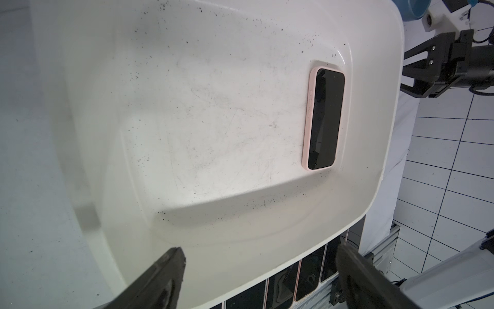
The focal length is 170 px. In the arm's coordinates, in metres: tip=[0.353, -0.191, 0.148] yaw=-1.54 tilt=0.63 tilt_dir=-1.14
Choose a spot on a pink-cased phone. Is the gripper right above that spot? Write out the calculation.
Pink-cased phone: pixel (312, 75)
Where the gripper would land: (192, 178)
Offset right in the image ≈ 0.176 m
Offset up in the image ≈ 0.116 m
Image right, in the arm's axes = (cos(yaw), sin(yaw)) = (cos(-1.54), sin(-1.54)) = (0.031, -1.000)
Image up, in the arm's axes = (-sin(yaw), cos(yaw)) = (1.000, 0.031)
Move = offset right · image right + offset up · image up = 0.176 · (0.031, -1.000) + 0.116 · (1.000, 0.031) = (0.121, -0.172) m
Target = tip + move = (0.353, -0.191) + (0.121, -0.172) = (0.474, -0.363) m
Distance to move = √(0.121² + (-0.172)²) = 0.210 m
Lined up (within 0.02 m)? 0.210 ≥ 0.02, so no
